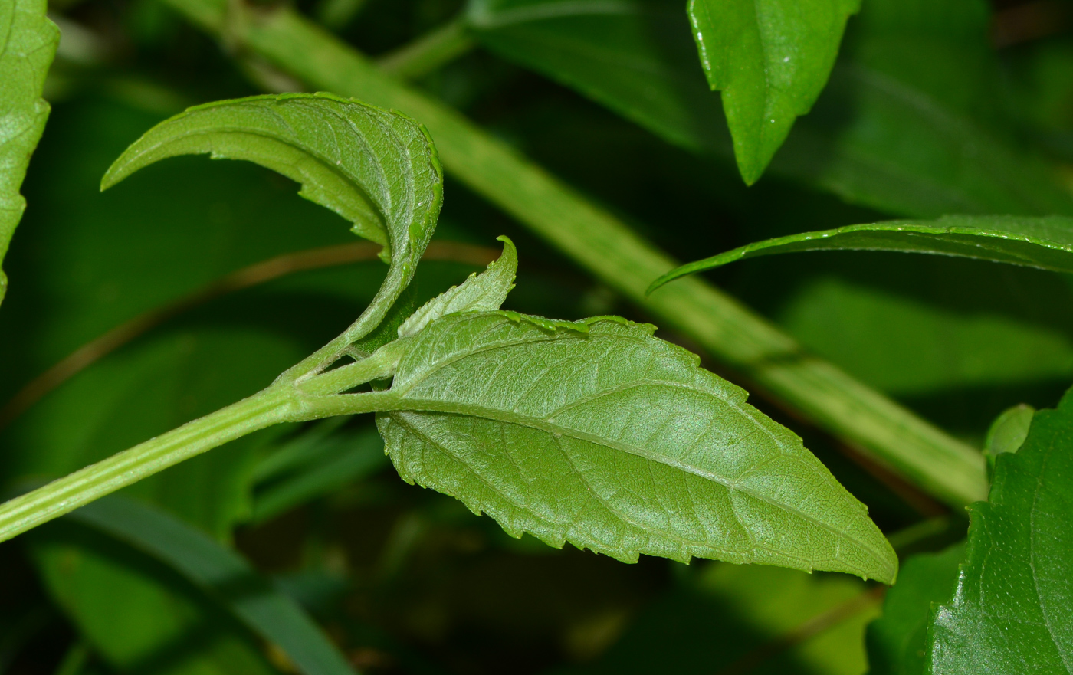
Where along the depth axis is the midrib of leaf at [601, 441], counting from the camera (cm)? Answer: Roughly 14.7 centimeters from the viewpoint.
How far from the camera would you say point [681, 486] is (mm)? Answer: Point [681, 486] sits about 145 millimeters away.
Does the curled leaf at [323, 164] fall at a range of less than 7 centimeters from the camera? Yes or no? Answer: no
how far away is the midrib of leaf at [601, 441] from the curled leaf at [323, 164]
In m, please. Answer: Close to 0.044 meters.
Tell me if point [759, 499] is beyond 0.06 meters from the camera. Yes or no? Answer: yes
